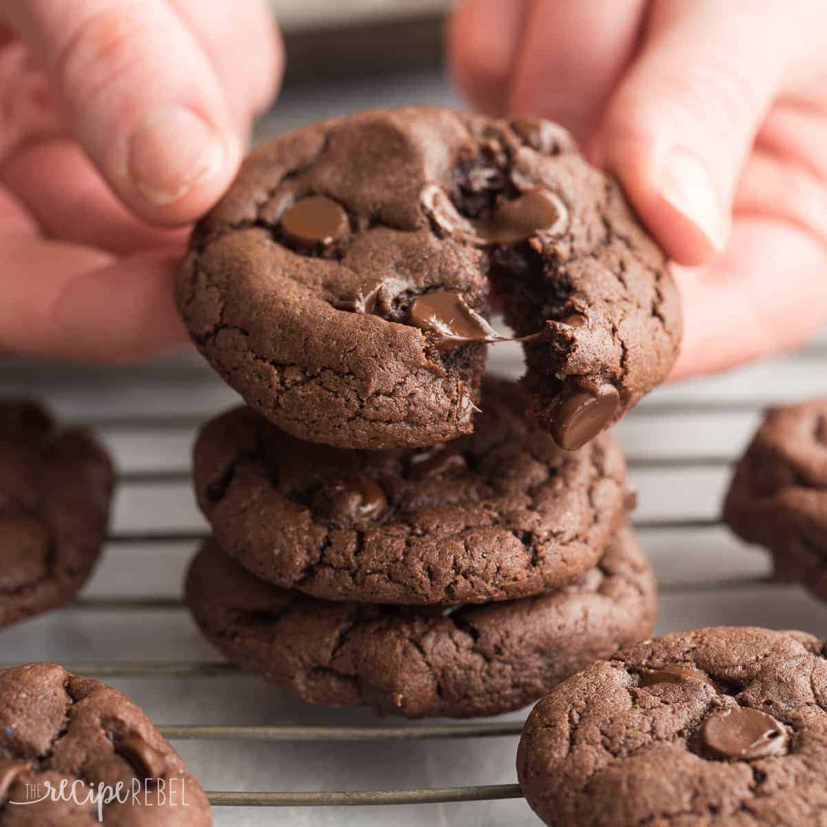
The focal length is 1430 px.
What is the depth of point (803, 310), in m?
0.273
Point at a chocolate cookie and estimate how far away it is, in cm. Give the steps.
Position in the image: (421, 273)
Edge pixels: (181, 273), (673, 289)
Size in pixels = sqrt((673 - 181)^2 + (289 - 273)^2) = 492 px
Real size: about 6.7 cm
Depth = focal length * real size / size in pixels = 1430 * 6.7 / 492 = 19.5 cm
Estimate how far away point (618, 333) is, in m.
0.190
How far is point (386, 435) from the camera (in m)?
0.184
